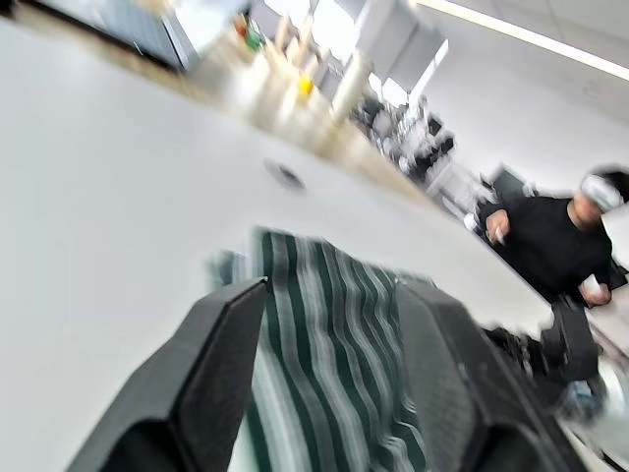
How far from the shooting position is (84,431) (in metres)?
0.12

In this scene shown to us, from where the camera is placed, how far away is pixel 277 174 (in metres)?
0.40

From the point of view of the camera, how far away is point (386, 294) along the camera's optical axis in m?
0.31

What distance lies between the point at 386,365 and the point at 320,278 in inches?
3.50

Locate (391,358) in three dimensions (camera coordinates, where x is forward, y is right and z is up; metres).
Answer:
(0.246, 0.058, -0.084)

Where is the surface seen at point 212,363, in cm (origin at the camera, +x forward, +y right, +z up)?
(6.3, -2.3, -2.3)

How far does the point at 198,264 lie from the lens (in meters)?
0.21

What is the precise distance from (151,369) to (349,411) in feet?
0.52

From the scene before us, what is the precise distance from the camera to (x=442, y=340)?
0.07 meters

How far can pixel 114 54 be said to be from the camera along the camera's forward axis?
37.2cm

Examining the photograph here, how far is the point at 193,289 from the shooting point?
191mm

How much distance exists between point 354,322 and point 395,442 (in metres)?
0.09

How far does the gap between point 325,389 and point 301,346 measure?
0.03 metres

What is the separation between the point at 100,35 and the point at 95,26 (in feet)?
0.06

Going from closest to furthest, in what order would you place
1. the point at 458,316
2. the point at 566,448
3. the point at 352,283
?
the point at 566,448, the point at 458,316, the point at 352,283

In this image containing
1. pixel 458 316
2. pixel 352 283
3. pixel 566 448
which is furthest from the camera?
pixel 352 283

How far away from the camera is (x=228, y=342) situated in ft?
0.23

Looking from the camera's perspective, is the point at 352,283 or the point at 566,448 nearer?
the point at 566,448

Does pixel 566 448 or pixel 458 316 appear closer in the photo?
pixel 566 448

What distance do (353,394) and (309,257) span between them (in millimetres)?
124

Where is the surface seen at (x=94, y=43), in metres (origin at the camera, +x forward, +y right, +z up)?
(0.365, -0.281, 0.264)

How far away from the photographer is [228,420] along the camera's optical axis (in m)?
0.07
